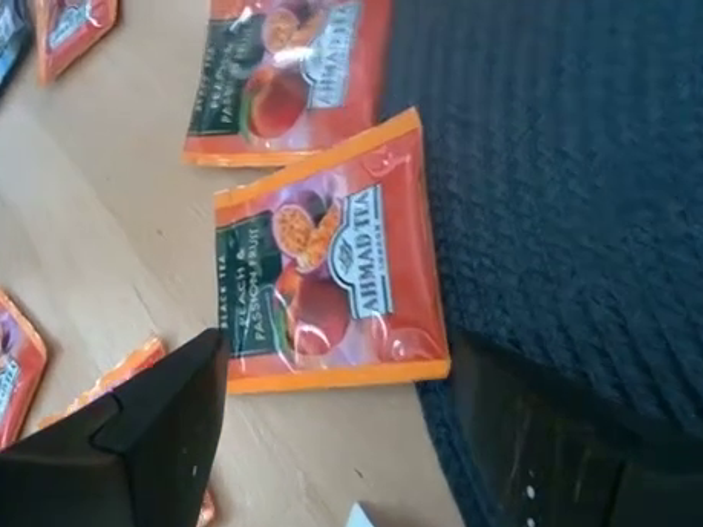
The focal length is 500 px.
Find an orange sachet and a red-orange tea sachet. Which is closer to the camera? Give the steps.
Orange sachet: at (74, 22), depth ≈ 24.3 cm
Red-orange tea sachet: at (328, 288), depth ≈ 13.0 cm
Comparison: 13.0 < 24.3
Answer: red-orange tea sachet
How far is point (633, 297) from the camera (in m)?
0.094
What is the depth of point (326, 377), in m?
0.127
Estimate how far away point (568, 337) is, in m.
0.100
